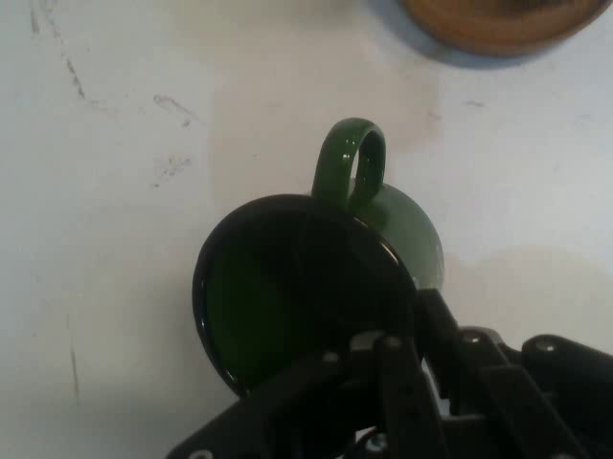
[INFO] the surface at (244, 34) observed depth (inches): 14.4
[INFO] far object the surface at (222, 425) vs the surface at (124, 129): surface at (124, 129)
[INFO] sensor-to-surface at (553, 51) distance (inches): 13.9
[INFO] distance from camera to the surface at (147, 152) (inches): 14.3
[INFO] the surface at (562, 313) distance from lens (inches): 13.1
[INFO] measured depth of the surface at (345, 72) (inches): 14.1
